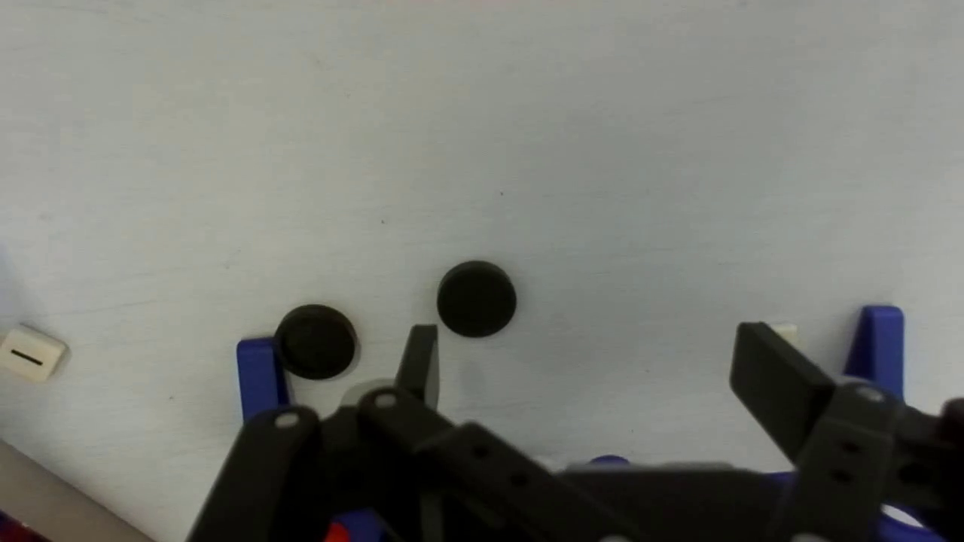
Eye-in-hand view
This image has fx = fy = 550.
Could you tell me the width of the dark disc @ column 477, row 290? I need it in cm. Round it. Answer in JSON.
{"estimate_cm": 3}

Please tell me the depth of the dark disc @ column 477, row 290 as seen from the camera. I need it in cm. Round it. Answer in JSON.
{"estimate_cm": 21}

